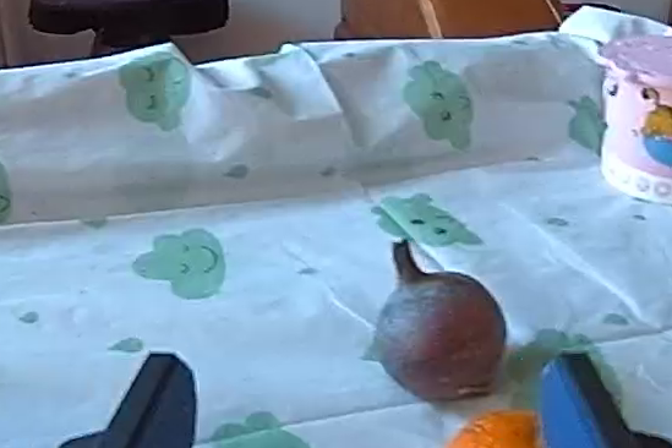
Q1. In which direction, left or right, would the brownish fruit at pixel (443,333) need to slide to be horizontally centred in this wrist-camera image?
A1. left

Q2. Is the brownish fruit at pixel (443,333) skinnier than 2.5 cm? (yes/no)
A2. no

